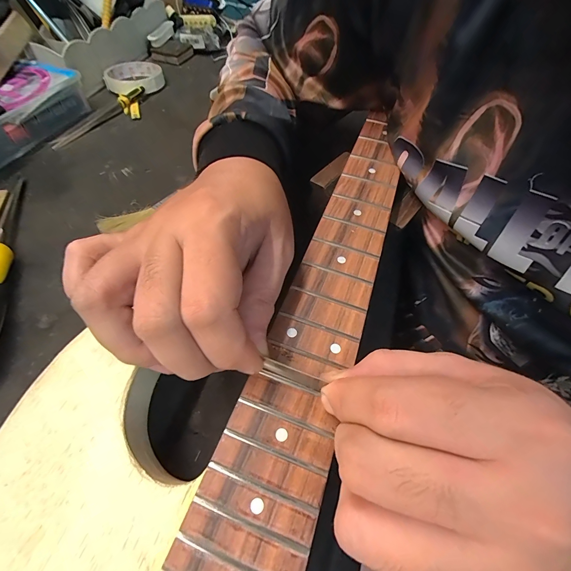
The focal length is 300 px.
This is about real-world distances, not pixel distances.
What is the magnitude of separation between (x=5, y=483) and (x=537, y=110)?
345 mm

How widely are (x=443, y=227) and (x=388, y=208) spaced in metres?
0.069

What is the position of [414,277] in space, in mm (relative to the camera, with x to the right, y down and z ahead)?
(134, -8, 310)

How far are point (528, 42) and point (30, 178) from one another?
46.1 cm

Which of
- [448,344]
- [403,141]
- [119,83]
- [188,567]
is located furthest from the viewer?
[119,83]

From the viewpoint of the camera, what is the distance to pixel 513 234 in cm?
21.5

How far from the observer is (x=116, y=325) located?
135 mm

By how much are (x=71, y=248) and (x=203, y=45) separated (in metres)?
0.582

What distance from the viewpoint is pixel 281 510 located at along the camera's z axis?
13.4 centimetres

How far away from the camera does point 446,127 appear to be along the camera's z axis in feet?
0.691

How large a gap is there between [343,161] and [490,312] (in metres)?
0.188

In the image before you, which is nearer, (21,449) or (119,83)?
(21,449)

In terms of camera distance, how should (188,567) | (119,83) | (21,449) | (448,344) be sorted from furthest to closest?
(119,83)
(448,344)
(21,449)
(188,567)

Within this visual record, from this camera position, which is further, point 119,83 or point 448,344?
point 119,83

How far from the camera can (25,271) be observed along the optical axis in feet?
0.889

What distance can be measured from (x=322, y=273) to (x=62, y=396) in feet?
0.541

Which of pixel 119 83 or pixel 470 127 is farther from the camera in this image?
pixel 119 83

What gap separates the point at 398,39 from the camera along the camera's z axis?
0.211 metres

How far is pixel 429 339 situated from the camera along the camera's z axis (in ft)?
1.021

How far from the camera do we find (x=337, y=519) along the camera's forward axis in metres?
0.110

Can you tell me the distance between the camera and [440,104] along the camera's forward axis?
20.3 cm

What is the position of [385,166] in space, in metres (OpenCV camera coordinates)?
(0.087, -0.104, 0.262)

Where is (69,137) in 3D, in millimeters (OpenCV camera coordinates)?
(-281, -192, 389)
